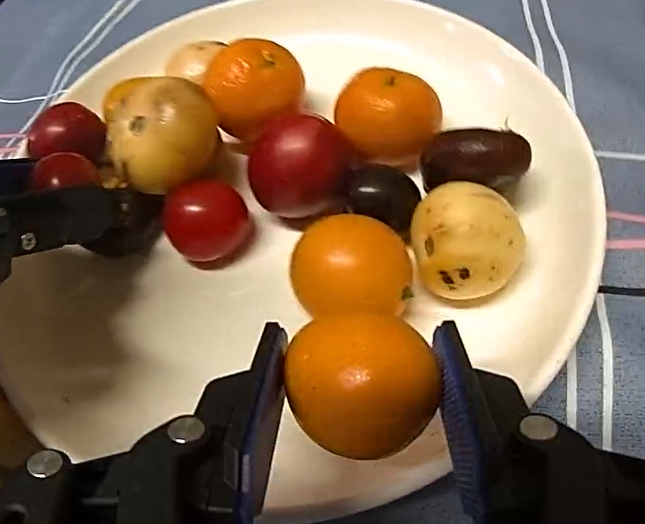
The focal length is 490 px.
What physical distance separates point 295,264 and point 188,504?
0.320 ft

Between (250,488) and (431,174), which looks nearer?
(250,488)

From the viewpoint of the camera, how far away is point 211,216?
174 mm

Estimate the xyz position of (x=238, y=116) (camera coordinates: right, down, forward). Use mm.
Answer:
(-35, -59, 193)

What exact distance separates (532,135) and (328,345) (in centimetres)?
13.3

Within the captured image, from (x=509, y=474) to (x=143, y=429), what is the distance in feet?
0.41

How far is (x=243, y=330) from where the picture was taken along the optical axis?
17.7 cm

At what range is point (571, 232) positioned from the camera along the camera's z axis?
153mm

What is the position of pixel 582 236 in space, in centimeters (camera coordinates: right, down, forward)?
(8.7, -0.7, 14.8)

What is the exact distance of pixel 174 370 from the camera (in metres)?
0.17

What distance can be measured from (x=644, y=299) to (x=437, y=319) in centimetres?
8.1

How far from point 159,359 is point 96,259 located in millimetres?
58

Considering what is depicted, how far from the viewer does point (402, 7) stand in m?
0.23

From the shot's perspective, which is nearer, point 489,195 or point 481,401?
point 481,401

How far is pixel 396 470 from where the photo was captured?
121 mm

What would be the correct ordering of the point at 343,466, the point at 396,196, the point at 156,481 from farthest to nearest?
the point at 396,196 → the point at 343,466 → the point at 156,481

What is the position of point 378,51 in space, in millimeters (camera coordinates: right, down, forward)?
(28, -107, 233)

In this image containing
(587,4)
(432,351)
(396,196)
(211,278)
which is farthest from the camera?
(587,4)

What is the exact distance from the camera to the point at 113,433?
0.15 metres

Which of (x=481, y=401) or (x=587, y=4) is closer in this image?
(x=481, y=401)

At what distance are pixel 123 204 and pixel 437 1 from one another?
223 mm

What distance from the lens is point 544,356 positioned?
0.13 m

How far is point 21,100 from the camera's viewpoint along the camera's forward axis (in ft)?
0.94
